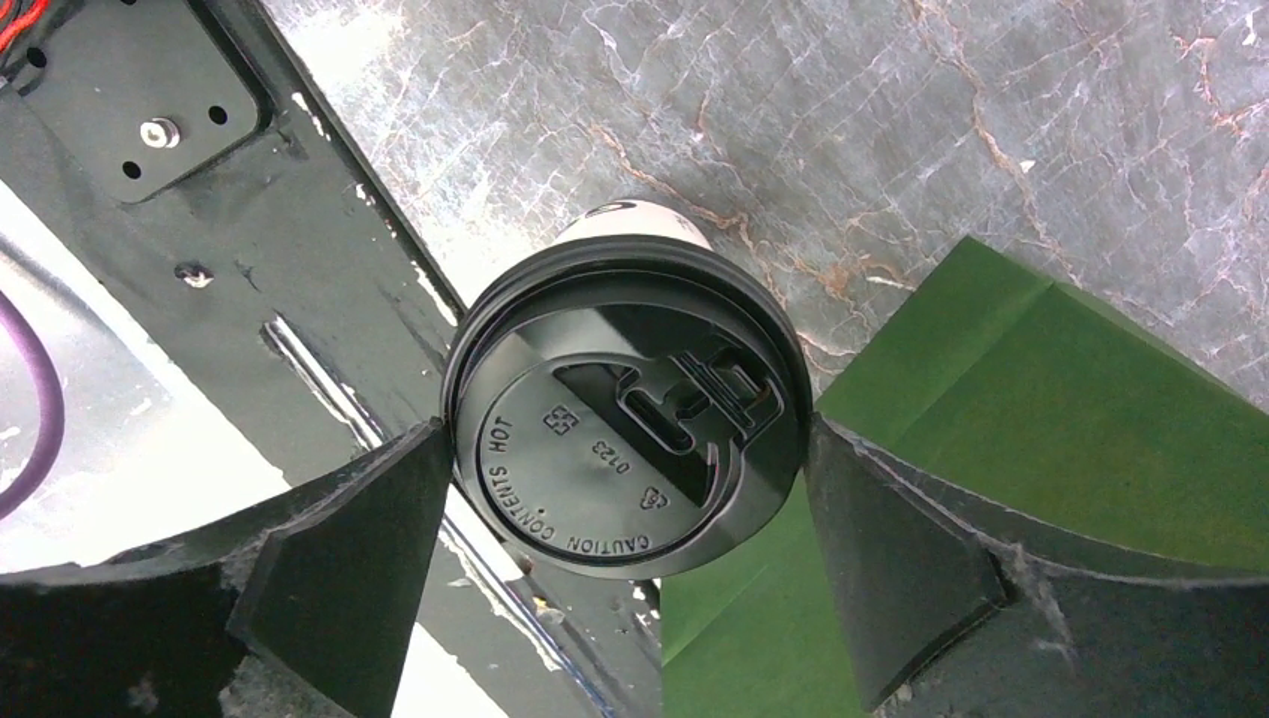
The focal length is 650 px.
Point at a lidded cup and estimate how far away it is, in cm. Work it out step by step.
Location: (627, 434)
Opposite edges: (477, 515), (772, 298)
Size in pixels = √((772 − 477)² + (515 − 298)²) = 366 px
True size ≈ 8.3 cm
Depth = focal length × true size / size in pixels = 650 × 8.3 / 366 = 14.7 cm
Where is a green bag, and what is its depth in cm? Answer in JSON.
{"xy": [1049, 403], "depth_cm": 17.2}
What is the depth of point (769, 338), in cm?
13.9
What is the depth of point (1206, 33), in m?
0.214
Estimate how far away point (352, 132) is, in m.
0.229
